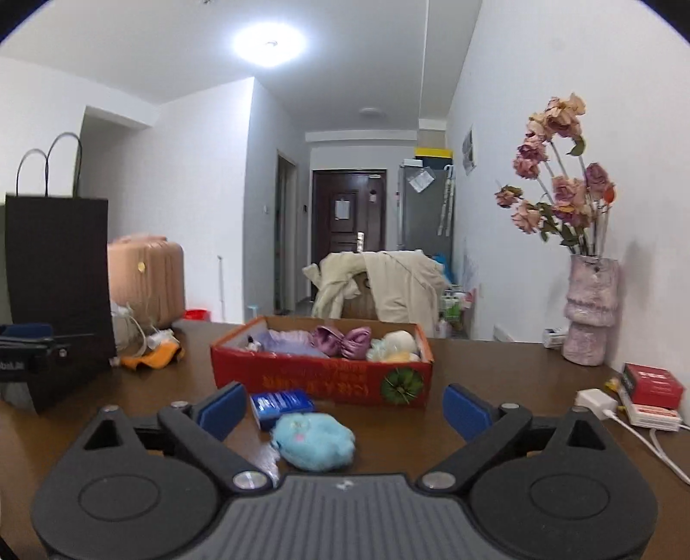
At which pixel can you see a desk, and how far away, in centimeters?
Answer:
(496, 366), 56 centimeters
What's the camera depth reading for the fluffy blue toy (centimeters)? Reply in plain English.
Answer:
29 centimeters from the camera.
